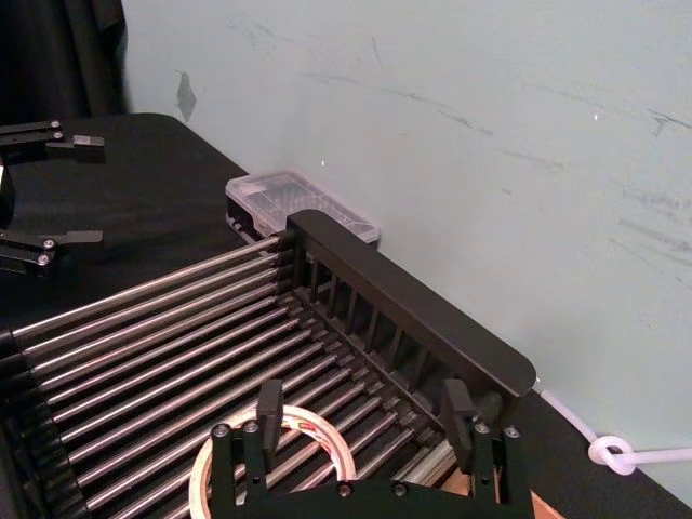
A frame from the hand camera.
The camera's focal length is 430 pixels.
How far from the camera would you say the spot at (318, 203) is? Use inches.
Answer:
17.6 inches
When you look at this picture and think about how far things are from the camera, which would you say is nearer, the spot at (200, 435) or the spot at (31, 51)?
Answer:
the spot at (200, 435)
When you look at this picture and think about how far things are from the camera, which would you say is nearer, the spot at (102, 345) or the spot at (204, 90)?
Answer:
the spot at (102, 345)
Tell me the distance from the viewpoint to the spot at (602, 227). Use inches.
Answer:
10.4 inches
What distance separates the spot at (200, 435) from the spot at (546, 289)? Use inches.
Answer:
10.1 inches
